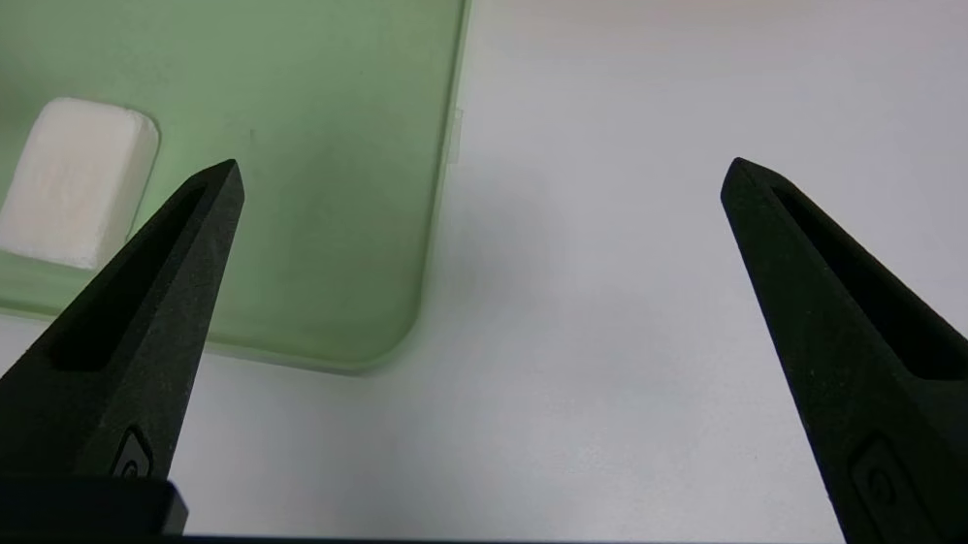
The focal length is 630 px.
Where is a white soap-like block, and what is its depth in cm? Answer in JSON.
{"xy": [77, 183], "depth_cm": 31.3}
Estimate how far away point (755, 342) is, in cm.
29.0
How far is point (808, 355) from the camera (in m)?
0.089
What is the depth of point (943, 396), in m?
0.069
